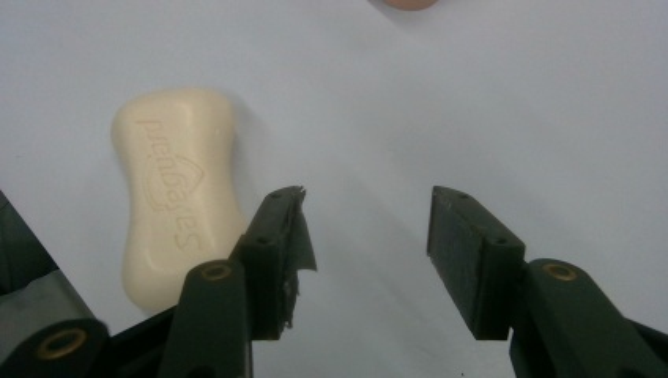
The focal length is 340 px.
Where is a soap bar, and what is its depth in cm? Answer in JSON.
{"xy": [172, 128], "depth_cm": 13.5}
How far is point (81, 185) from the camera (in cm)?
15.6
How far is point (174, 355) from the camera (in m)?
0.049
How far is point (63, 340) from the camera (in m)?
0.053
